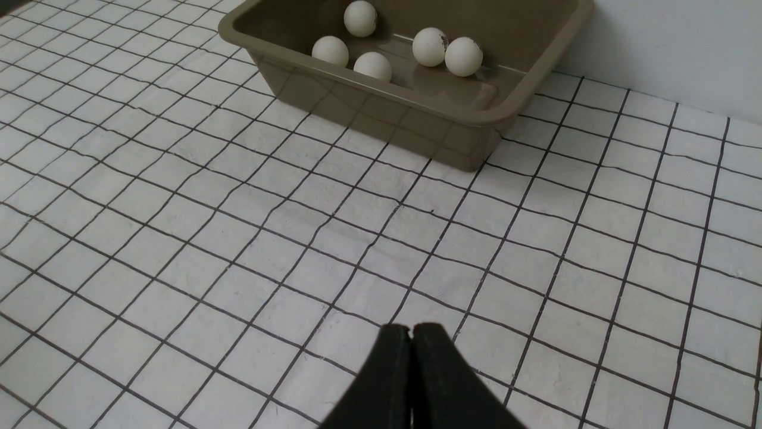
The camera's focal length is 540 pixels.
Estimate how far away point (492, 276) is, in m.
0.432
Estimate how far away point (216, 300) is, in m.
0.433
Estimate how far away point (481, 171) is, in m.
0.512
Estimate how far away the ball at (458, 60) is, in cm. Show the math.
Actual span ~ 4.0 cm
Edges: (449, 70), (476, 43)
Apparent span = sqrt((476 - 449)**2 + (70 - 43)**2) = 38 px
Depth = focal length * actual span / apparent span = 540 * 4.0 / 38 = 56.8 cm
